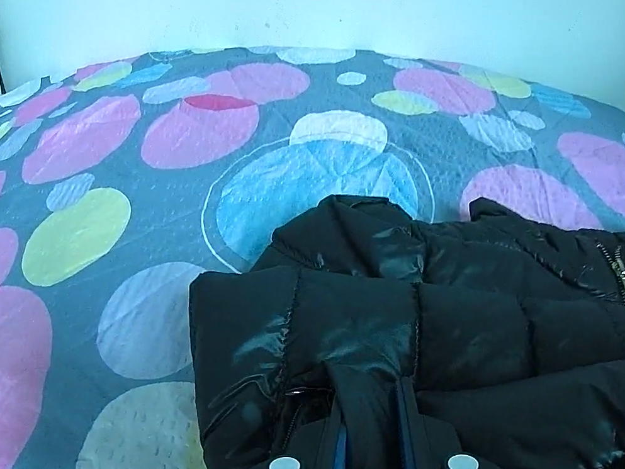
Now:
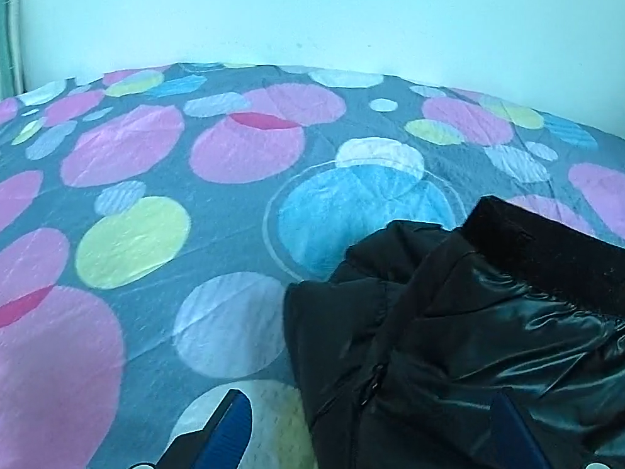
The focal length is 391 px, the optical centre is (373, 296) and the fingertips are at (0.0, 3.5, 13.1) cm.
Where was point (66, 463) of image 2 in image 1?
out of view
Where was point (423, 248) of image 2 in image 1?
[359, 226]
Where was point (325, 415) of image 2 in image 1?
[217, 428]
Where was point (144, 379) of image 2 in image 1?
[66, 380]
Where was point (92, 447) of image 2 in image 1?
[15, 451]
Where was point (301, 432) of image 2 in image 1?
[200, 445]
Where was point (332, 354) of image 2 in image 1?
[228, 355]
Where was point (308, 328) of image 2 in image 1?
[206, 327]
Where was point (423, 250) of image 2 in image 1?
[359, 229]
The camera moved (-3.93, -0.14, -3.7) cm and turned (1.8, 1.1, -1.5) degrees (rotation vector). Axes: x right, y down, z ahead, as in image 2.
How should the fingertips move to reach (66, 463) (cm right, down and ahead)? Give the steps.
Match in image 1: out of view, so can't triangulate
Depth by eye ≈ 14.5 cm
Right of the camera ≈ -16.4 cm
Down from the camera ≈ 8.9 cm
From the fingertips = (right, down, depth) - fingertips = (-16.4, 8.9, 14.5) - (0.0, 3.5, 13.1) = (-16.4, 5.4, 1.4) cm
Is that point where the fingertips would close? no
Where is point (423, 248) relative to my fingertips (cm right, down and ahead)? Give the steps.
Match in image 1: (359, 226)
Lens distortion: small
With the camera's turn undone = (359, 226) rotated by (-1.8, -1.1, 1.5) degrees = (353, 238)
Disparity in x = 353 - 423 = -70 px
Pixels from centre = 353 - 373 = -20 px
Depth = (focal length · move right - pixels from centre · move ahead) / disparity = (391 · (-3.93) - (-20) · (-3.7)) / (-70) = (-1536.63 - 74) / (-70) = -1610.63 / (-70) = 23.0 cm
Right of the camera = (x - centre x) · depth / focal length = (423 - 373) · 23.0 / 391 = 2.9 cm
Down from the camera = (y - centre y) · depth / focal length = (248 - 296) · 23.0 / 391 = -2.8 cm
From the fingertips = (right, down, depth) - fingertips = (2.9, -2.8, 23.0) - (0.0, 3.5, 13.1) = (2.9, -6.3, 9.9) cm
Is that point where the fingertips would close? no
